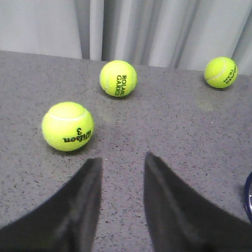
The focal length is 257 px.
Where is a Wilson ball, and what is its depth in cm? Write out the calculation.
Position in the image: (68, 126)
Edges: (41, 126), (94, 126)
Span in the image = 94 - 41 = 53 px
Actual span ≈ 6.9 cm
Depth = focal length · actual span / span in the image = 257 · 6.9 / 53 = 33.5 cm
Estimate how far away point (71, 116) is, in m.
0.332
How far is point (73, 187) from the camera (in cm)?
8.5
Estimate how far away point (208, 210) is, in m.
0.073
